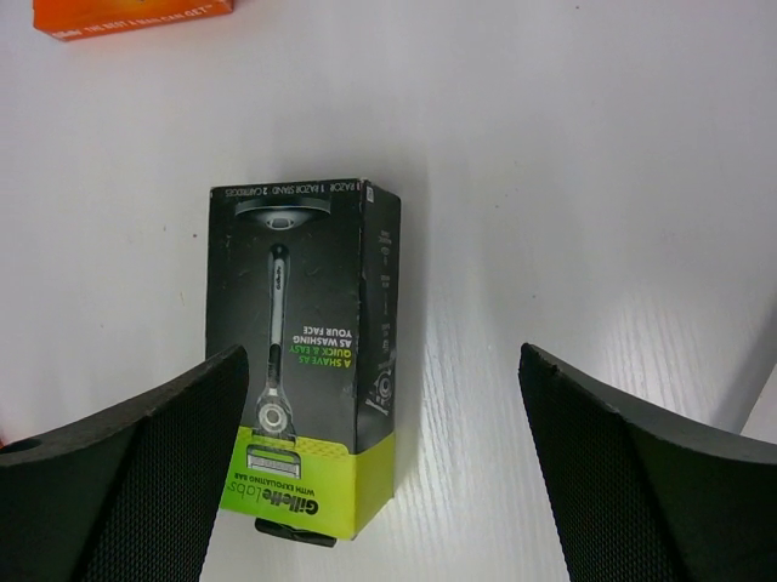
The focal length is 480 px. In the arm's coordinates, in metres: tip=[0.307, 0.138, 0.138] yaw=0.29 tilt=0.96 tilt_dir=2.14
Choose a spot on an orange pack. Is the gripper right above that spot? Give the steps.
Orange pack: at (63, 18)
Going straight down, the gripper lands at: (467, 338)
Gap right in the image ≈ -0.301 m
Gap up in the image ≈ 0.241 m
Image right, in the arm's axes = (cos(yaw), sin(yaw)) = (cos(0.29), sin(0.29)) = (0.958, 0.286)
Image up, in the arm's axes = (-sin(yaw), cos(yaw)) = (-0.286, 0.958)
Move = gap right × image right + gap up × image up = -0.301 × (0.958, 0.286) + 0.241 × (-0.286, 0.958) = (-0.357, 0.145) m
New position = tip + move = (0.307, 0.138) + (-0.357, 0.145) = (-0.050, 0.283) m
Distance to move = √((-0.357)² + 0.145²) = 0.385 m
Lined up (within 0.02 m)? 0.385 ≥ 0.02, so no
